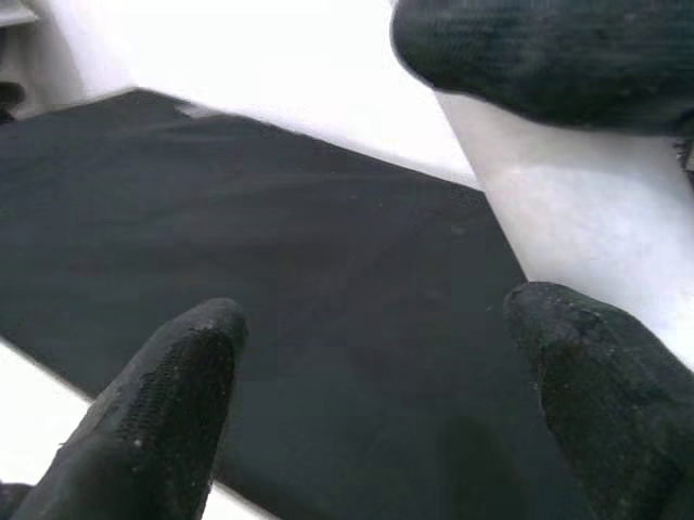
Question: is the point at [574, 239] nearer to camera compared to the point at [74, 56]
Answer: yep

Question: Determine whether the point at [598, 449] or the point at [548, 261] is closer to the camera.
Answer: the point at [598, 449]

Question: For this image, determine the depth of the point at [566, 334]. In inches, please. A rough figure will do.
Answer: 3 in

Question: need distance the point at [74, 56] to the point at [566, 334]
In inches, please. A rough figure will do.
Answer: 42 in

